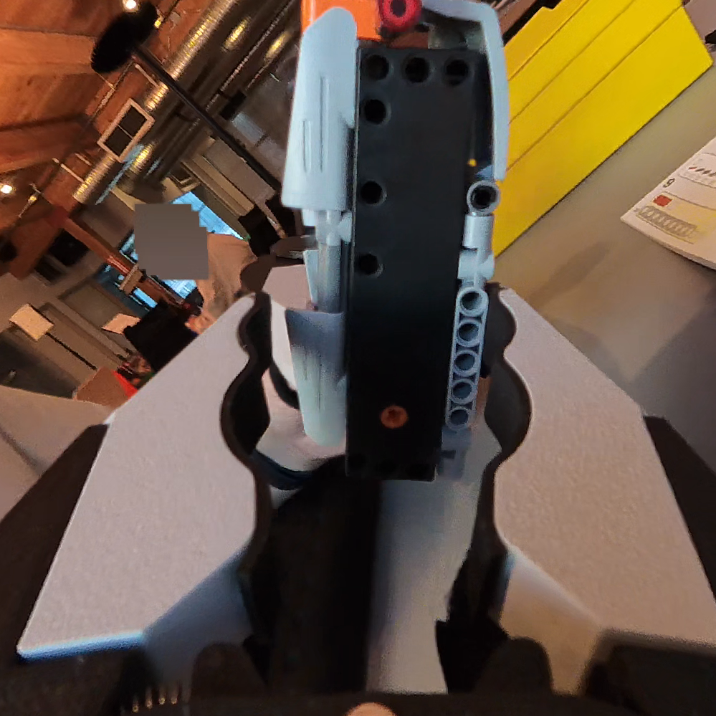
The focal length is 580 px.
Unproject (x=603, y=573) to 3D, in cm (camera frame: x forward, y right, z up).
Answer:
(6.8, 2.9, -2.5)

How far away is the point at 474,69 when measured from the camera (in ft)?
0.381

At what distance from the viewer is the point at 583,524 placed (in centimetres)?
7.4

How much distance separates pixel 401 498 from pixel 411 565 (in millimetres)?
55

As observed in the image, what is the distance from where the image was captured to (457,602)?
0.235 metres

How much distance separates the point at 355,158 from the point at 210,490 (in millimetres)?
76

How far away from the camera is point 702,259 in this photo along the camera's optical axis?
0.244 metres

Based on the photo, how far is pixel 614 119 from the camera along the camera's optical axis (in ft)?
1.393

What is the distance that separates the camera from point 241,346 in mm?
111

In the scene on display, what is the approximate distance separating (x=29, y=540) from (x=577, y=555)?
0.068 metres

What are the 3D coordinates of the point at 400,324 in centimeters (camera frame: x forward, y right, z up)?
(13.6, 1.0, 0.8)

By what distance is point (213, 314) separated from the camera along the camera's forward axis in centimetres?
298.3

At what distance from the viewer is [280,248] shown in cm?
27.3

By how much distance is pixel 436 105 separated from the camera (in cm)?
11.8

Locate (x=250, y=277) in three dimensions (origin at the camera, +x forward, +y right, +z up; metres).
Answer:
(0.250, -0.045, 0.035)
